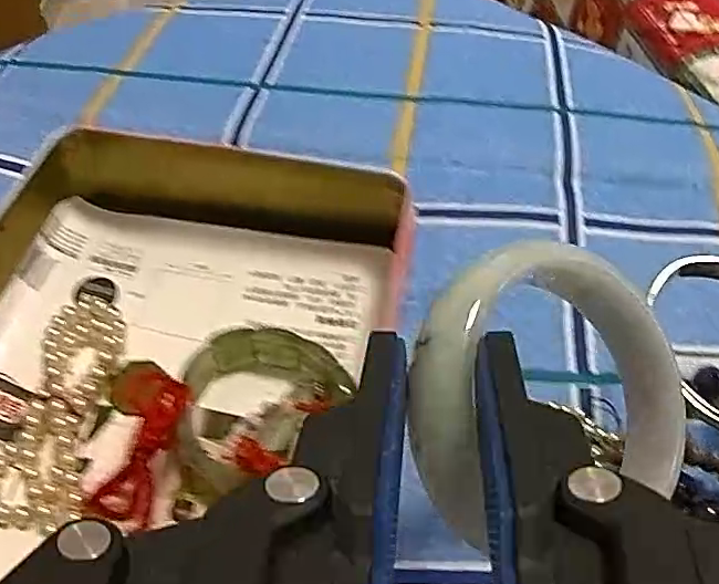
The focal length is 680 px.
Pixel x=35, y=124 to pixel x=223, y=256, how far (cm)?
Around 13.6 centimetres
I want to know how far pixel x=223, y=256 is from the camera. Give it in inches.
Around 10.8 inches
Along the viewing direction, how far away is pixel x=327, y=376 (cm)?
Around 22.8 centimetres
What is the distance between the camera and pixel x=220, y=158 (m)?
Around 0.255 metres
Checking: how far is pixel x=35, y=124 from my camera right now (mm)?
Around 313 millimetres
